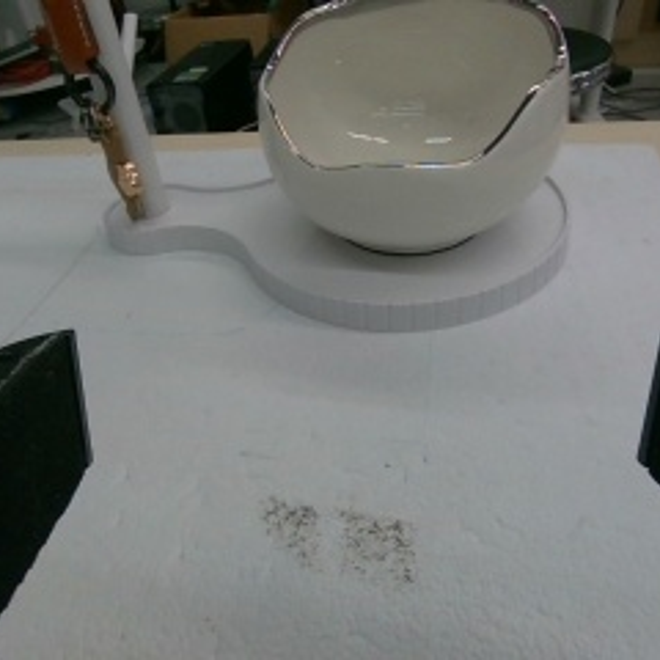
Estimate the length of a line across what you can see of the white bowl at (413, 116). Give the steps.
Physical span ≈ 12.2 cm
Edges: (259, 126), (559, 126)
Span in pixels = 559 - 259 = 300 px
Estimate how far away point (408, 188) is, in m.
0.23
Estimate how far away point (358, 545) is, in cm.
18.7
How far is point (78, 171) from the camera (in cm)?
44.2
